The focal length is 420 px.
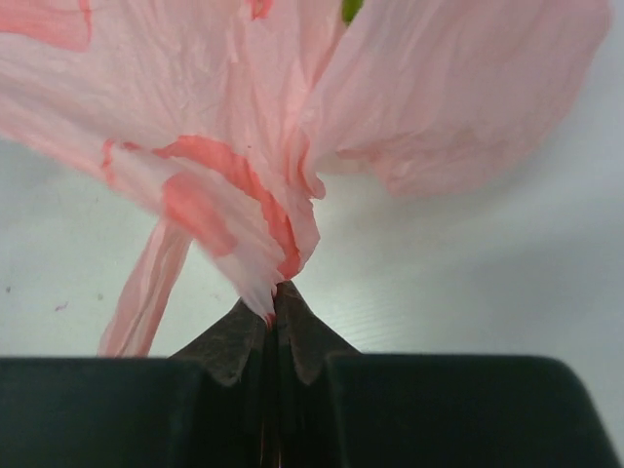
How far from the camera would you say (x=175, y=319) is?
319mm

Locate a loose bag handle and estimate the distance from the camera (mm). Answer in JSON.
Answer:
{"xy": [141, 284], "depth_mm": 323}

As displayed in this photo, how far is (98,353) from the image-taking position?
33.2cm

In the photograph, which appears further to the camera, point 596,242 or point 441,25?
point 596,242

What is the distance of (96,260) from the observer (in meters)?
0.330

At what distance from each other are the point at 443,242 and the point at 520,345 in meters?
0.080

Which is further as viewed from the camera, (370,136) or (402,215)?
(402,215)

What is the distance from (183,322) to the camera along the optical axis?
31.8 cm

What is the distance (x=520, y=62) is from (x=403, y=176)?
0.299 feet

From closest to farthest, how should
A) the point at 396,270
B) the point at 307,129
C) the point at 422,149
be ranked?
the point at 307,129 → the point at 422,149 → the point at 396,270

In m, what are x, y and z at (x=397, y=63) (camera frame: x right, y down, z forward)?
(0.043, -0.086, 0.217)

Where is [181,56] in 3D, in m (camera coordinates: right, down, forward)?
(-0.065, -0.089, 0.207)

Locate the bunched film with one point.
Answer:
[260,214]

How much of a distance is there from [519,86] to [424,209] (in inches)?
3.50

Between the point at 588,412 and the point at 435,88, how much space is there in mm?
224

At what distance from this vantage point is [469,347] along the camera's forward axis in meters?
0.280

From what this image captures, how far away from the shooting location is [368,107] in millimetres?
216

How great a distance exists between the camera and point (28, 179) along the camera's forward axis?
1.110ft

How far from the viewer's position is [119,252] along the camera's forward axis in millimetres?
325
